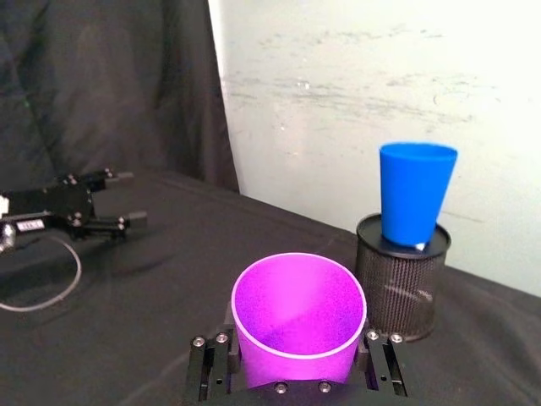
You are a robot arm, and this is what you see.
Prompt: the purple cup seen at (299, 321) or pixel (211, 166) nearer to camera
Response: The purple cup seen at (299, 321).

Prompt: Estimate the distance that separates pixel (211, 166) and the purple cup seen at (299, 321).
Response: 889mm.

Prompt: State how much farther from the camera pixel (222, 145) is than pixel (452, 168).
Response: 747mm.

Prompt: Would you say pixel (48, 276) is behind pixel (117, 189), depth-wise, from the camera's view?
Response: No.

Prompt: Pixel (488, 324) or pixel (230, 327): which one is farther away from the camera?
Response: Pixel (488, 324).

